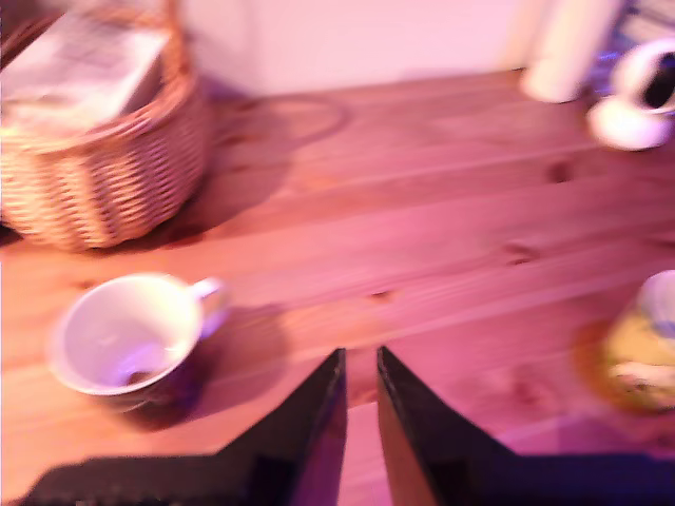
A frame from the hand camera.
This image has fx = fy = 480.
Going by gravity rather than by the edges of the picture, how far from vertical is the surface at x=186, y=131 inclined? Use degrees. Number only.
1
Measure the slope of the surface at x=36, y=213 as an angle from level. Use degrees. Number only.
83
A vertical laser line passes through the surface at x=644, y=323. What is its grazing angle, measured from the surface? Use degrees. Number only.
5
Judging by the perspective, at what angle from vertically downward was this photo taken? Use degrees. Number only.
41
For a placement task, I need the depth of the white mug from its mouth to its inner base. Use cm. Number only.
7.4
